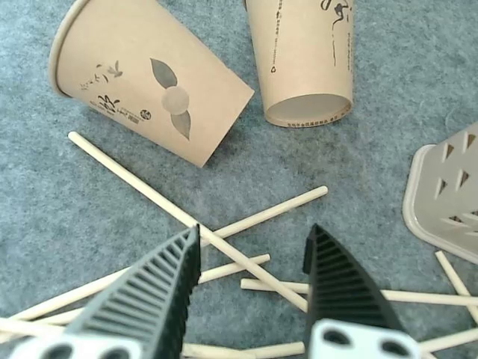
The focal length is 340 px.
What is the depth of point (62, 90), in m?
0.158
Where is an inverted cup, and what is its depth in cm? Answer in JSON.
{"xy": [306, 60], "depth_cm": 16.8}
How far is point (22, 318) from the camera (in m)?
0.160
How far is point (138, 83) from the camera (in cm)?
14.8
